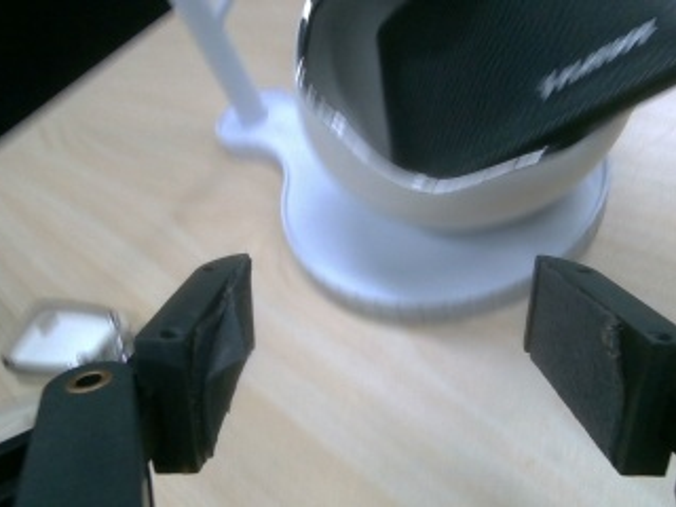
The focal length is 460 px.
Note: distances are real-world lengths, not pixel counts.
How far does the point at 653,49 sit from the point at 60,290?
329 millimetres

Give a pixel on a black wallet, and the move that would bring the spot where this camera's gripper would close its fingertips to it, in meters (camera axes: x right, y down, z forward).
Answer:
(524, 72), offset (0.053, -0.069, 0.045)

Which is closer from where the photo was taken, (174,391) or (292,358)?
(174,391)

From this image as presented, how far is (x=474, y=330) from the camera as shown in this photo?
0.198 metres

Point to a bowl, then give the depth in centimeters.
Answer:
(448,199), 16.6 centimeters

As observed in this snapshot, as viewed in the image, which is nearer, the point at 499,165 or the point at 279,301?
the point at 499,165

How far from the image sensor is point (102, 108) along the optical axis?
437mm

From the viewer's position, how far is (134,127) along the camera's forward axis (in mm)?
397

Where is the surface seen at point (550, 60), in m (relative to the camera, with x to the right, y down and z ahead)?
(0.071, -0.065, 0.152)

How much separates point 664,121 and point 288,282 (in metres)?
0.216

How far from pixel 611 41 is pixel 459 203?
0.069 metres

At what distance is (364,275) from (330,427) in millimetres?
68

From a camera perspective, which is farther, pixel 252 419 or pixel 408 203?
pixel 252 419

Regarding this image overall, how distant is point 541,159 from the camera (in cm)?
15.2

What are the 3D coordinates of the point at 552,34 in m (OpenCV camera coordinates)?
(0.073, -0.074, 0.153)

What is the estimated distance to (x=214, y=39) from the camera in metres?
0.278

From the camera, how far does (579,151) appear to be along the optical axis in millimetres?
155

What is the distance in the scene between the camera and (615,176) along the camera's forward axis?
0.742 ft

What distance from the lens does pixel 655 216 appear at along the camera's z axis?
0.206 m
